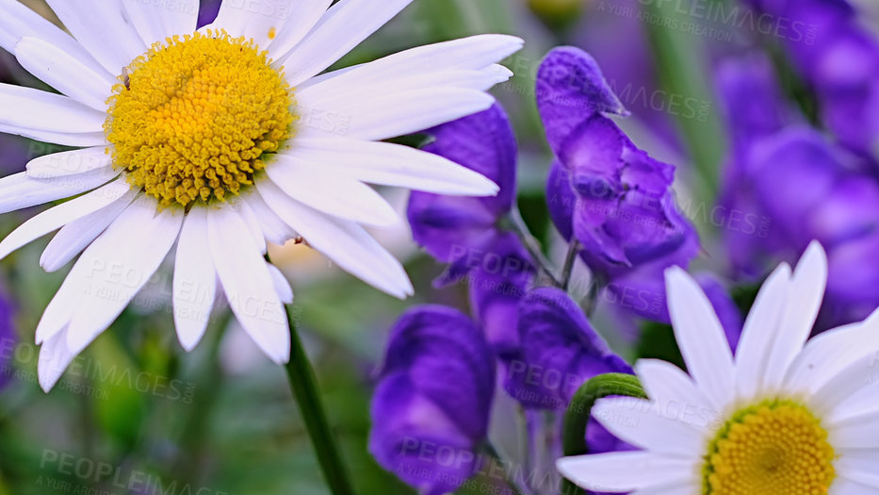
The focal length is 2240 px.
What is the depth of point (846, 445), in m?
0.262
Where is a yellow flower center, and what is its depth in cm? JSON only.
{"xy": [197, 118], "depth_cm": 26.4}
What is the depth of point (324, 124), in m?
0.264
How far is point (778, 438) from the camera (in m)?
0.257
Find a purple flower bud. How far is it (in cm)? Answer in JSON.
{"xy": [610, 187], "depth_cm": 26.8}
